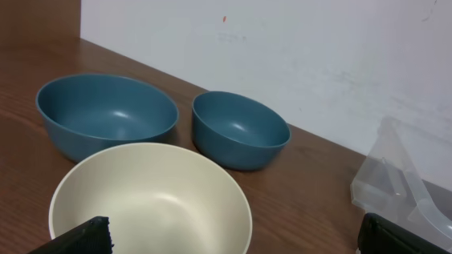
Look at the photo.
<question>Which way should I jog the tool to line it up with the dark blue bowl @ (105, 111), left or right?
A: right
B: left</question>
<answer>B</answer>
<question>The dark blue bowl @ (105, 111) is how far from the camera?
A: 0.26 metres
B: 0.16 metres
C: 0.40 metres
D: 0.63 metres</question>
<answer>C</answer>
